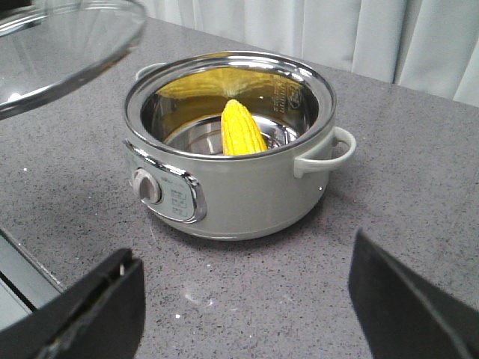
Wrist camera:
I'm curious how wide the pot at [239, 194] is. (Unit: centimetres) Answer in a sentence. The real width of the pot at [239, 194] is roughly 22.7 centimetres.
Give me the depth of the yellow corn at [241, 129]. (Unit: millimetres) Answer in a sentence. From the viewpoint of this photo, the yellow corn at [241, 129] is 437 millimetres away.
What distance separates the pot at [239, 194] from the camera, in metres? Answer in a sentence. From the viewpoint of this photo, the pot at [239, 194] is 0.355 metres away.
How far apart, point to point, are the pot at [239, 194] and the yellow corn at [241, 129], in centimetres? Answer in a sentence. The distance from the pot at [239, 194] to the yellow corn at [241, 129] is 10.9 centimetres.
